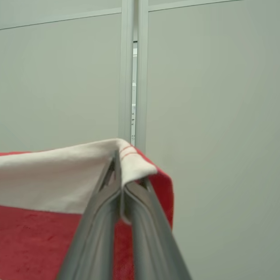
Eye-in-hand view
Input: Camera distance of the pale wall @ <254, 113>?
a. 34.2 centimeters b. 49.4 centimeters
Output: b.
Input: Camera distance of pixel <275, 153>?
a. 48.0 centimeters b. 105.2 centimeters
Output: a.
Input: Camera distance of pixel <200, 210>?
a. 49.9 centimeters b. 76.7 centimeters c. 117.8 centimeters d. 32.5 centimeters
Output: a.
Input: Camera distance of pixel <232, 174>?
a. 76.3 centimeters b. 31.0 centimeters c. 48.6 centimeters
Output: c.
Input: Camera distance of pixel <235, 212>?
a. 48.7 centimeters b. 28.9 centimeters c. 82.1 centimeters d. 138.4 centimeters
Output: a.
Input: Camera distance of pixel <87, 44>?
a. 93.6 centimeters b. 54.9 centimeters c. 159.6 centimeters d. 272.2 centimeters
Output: b.
